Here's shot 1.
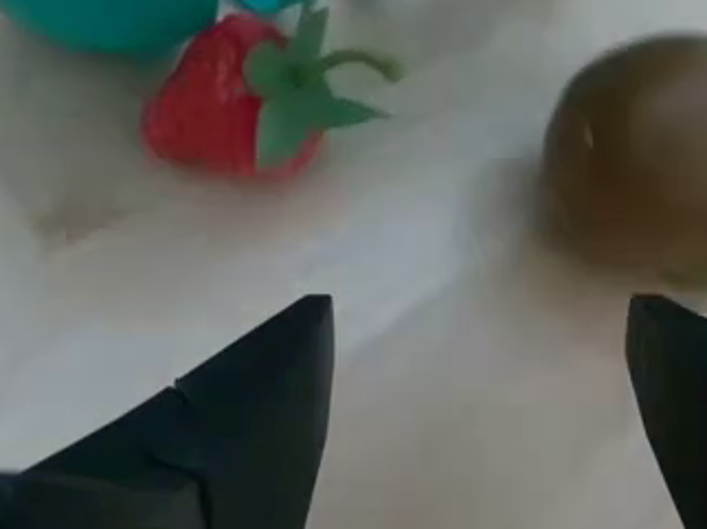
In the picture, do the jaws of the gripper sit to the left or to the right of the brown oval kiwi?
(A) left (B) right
(A)
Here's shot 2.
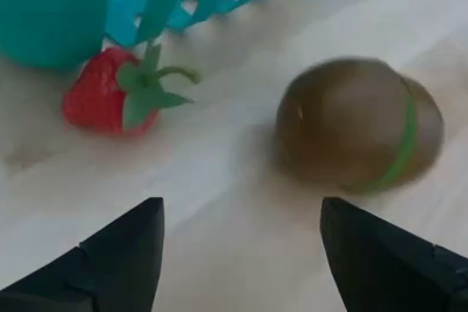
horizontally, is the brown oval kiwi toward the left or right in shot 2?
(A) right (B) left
(A)
